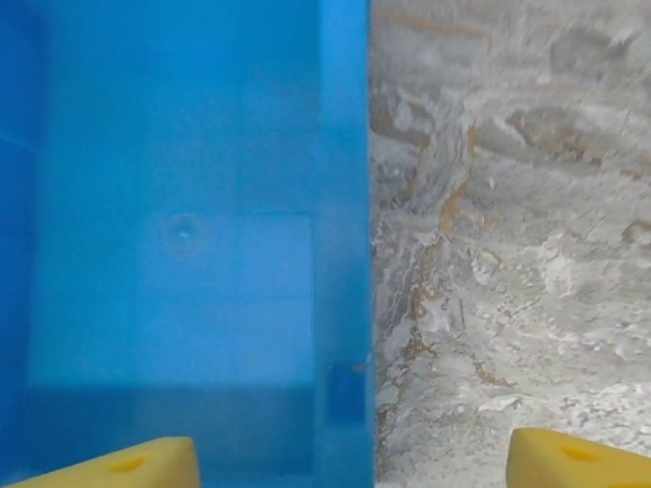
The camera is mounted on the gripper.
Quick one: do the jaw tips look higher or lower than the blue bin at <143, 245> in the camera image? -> Lower.
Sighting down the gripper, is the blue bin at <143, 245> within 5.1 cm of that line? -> Nope.
